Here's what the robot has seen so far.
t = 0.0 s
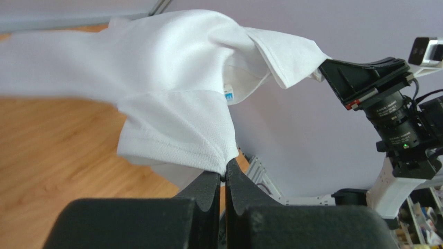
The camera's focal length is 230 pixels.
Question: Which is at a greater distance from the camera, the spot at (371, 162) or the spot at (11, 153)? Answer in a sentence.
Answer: The spot at (371, 162), it's more distant.

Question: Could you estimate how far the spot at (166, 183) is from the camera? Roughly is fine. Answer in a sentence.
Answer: It's about 638 mm away.

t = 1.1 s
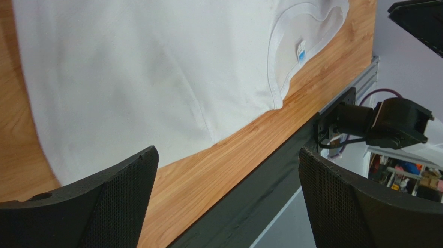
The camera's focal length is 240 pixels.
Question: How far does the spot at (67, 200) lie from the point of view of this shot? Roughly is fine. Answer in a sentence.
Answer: Its depth is about 72 mm.

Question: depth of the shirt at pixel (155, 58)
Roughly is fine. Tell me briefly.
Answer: Roughly 201 mm.

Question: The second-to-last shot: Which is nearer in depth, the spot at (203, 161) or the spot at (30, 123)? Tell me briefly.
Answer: Closer: the spot at (203, 161)

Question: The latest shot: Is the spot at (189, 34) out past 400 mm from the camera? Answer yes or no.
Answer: no

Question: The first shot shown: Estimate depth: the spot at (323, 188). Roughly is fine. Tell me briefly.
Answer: Close to 953 mm.

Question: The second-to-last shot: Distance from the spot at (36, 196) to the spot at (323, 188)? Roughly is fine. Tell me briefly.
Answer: About 952 mm.

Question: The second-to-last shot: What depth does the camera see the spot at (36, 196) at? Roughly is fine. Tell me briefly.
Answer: 424 mm, roughly.

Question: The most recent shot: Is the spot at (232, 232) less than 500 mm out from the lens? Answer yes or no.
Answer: yes

